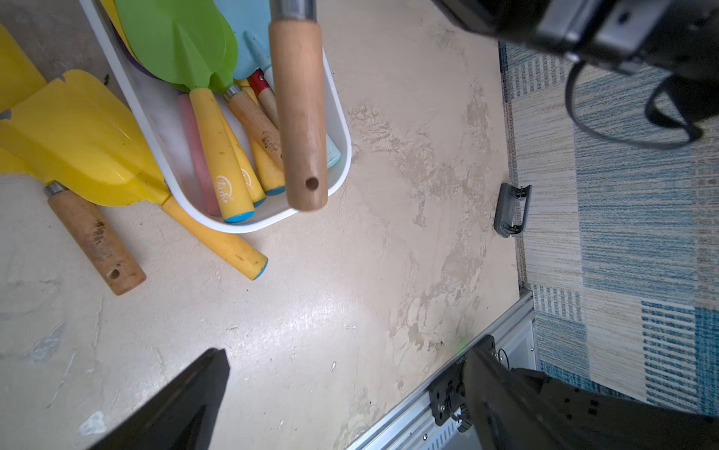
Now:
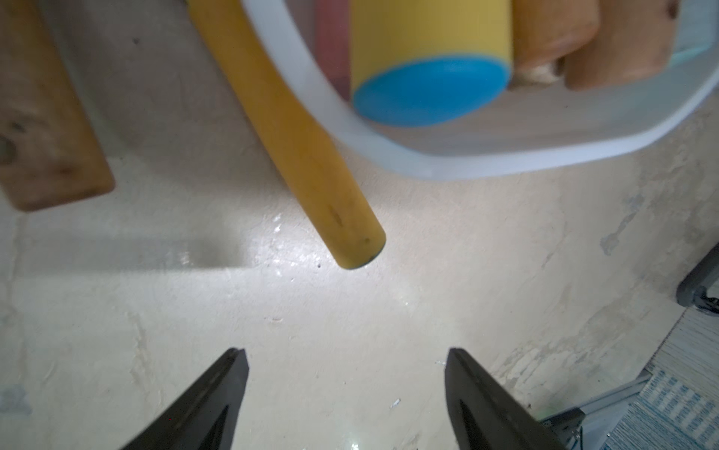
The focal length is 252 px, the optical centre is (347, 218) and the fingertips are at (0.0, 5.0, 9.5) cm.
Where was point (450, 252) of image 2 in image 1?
[320, 258]
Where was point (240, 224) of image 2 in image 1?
[200, 281]
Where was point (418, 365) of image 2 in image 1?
[336, 333]
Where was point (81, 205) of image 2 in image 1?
[136, 288]
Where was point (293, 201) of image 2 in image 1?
[223, 261]
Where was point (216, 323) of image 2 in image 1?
[200, 339]
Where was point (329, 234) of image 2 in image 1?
[240, 267]
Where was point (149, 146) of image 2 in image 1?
[152, 260]
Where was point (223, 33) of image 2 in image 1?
[175, 210]
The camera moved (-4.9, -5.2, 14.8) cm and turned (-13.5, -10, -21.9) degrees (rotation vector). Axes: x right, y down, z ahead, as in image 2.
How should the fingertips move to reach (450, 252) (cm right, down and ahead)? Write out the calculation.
Match in image 1: (320, 258)
Lens distortion: small
Corrected for the turn = (320, 258) rotated by (13.5, 10, 21.9) degrees = (362, 195)
Shift in x = 362 − 450 = -88 px
Pixels from centre = 362 − 347 = 15 px
Depth = (focal length × move right − pixels from centre × move ahead) ÷ shift = (252 × (-4.9) − 15 × 14.8) ÷ (-88) = (-1234.8 − 222) ÷ (-88) = -1456.8 ÷ (-88) = 16.6 cm
Right of the camera = (x − centre x) × depth ÷ focal length = (450 − 347) × 16.6 ÷ 252 = 6.8 cm
Down from the camera = (y − centre y) × depth ÷ focal length = (252 − 218) × 16.6 ÷ 252 = 2.2 cm
Offset = (right, down, depth) − fingertips = (6.8, 2.2, 16.6) − (0.0, 5.0, 9.5) = (6.8, -2.8, 7.1) cm
Between the fingers? no
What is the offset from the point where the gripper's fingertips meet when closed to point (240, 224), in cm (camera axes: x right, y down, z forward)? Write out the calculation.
Match in image 1: (200, 281)
Lens distortion: small, but non-square pixels can throw off triangulation
Depth ≈ 11.1 cm
Right of the camera = (x − centre x) × depth ÷ focal length = (240 − 347) × 11.1 ÷ 252 = -4.7 cm
Down from the camera = (y − centre y) × depth ÷ focal length = (224 − 218) × 11.1 ÷ 252 = 0.3 cm
Offset = (right, down, depth) − fingertips = (-4.7, 0.3, 11.1) − (0.0, 5.0, 9.5) = (-4.7, -4.7, 1.6) cm
Between the fingers? no
